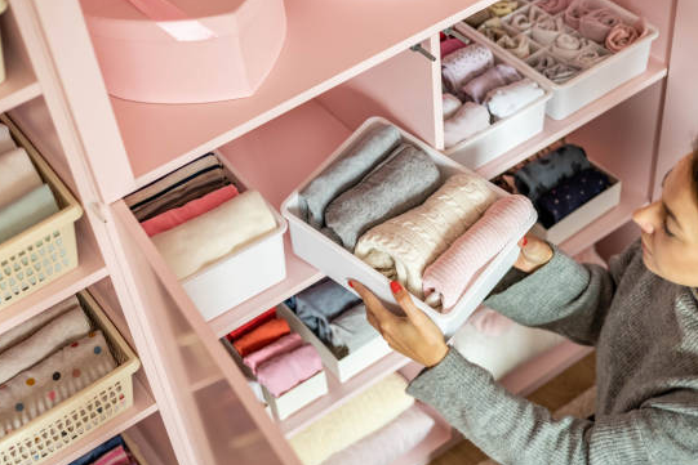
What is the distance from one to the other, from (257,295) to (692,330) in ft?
2.14

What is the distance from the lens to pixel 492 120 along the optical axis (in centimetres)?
165

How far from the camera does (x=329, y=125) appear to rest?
1.66m

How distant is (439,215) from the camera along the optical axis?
135cm

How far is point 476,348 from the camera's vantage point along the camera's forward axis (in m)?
2.00

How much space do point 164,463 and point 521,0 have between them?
118cm

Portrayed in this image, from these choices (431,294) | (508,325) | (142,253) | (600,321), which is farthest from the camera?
(508,325)

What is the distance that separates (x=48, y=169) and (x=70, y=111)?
20 cm

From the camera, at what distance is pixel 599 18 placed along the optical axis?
5.73ft

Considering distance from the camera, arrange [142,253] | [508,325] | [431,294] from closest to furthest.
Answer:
[142,253], [431,294], [508,325]

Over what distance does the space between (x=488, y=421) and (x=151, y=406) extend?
558mm

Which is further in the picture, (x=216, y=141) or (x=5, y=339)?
(x=5, y=339)

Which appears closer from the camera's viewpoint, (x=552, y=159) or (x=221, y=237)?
(x=221, y=237)

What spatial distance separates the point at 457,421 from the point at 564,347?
862mm

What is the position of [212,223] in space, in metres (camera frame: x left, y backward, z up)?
(0.20, -1.33, 0.01)

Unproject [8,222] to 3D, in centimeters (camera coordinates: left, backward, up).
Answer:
(44, -117, 1)

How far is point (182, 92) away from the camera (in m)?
1.21

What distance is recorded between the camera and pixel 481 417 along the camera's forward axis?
4.53 feet

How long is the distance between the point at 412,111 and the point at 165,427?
69 cm

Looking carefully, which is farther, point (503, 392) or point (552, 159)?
point (552, 159)

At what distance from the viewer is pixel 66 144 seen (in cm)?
110

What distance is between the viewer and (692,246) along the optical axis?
119 centimetres

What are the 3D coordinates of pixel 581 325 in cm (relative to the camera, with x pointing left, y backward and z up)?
(-42, -162, -17)
